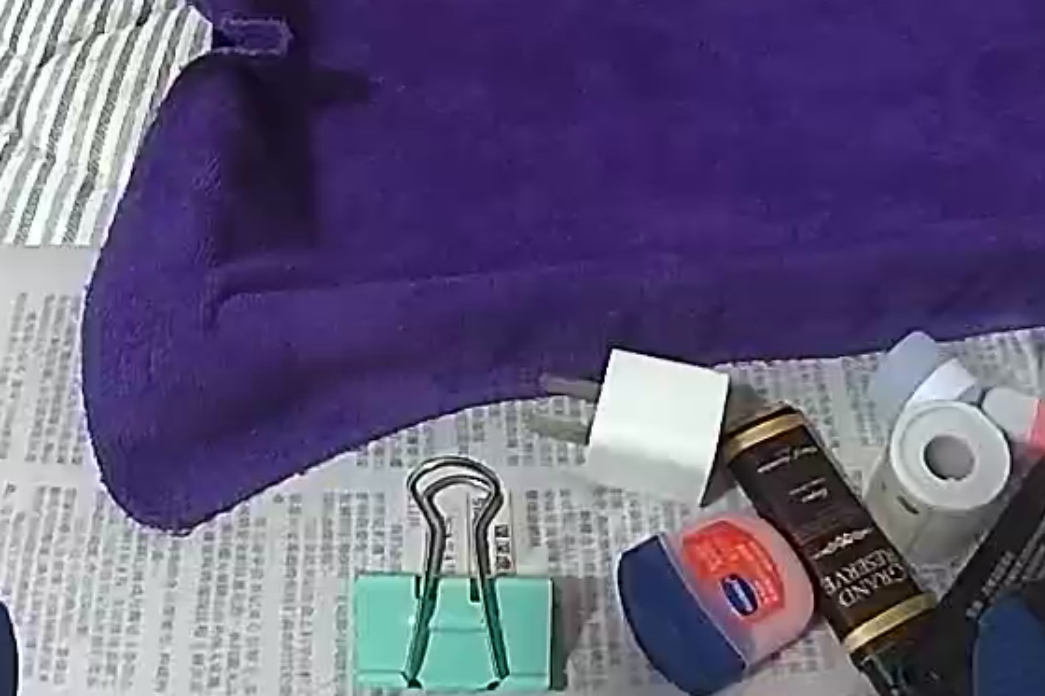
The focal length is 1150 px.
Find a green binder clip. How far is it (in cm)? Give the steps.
Pixel: (428, 629)
Endpoints: (359, 575), (525, 575)
Size in the image = 525 - 359 = 166 px
Real size ≈ 3.5 cm
Distance from the camera = focal length × real size / size in the image = 1150 × 3.5 / 166 = 24.2 cm
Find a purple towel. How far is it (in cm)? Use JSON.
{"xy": [719, 90], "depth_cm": 34.6}
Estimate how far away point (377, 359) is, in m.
0.26
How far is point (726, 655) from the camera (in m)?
0.22
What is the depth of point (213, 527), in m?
0.26
